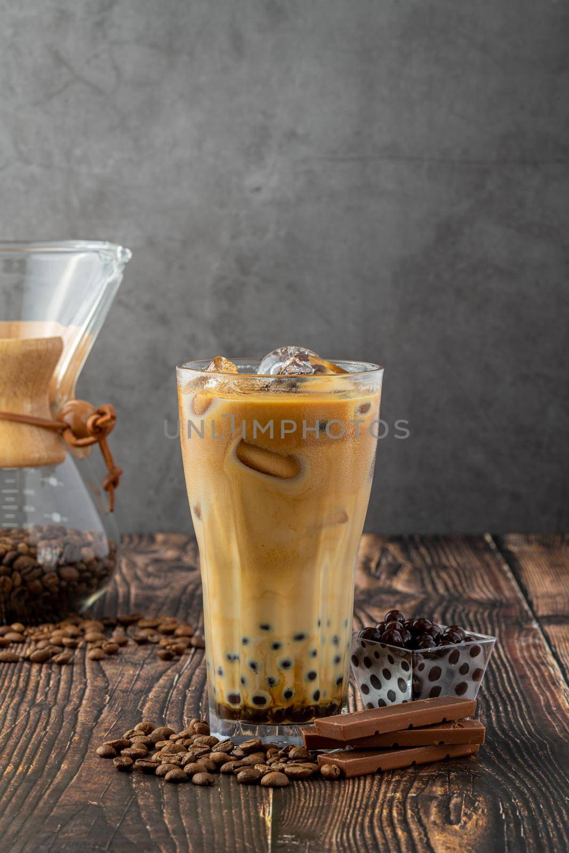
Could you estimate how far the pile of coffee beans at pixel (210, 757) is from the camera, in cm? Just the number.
58.1

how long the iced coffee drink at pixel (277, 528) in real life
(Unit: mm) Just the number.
161

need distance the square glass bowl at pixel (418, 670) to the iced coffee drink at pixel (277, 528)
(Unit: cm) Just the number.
8.7

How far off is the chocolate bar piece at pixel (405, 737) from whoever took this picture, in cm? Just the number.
58.7

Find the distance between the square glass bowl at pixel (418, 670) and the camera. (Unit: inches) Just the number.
23.9

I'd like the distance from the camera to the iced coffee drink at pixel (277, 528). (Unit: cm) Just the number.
59.2

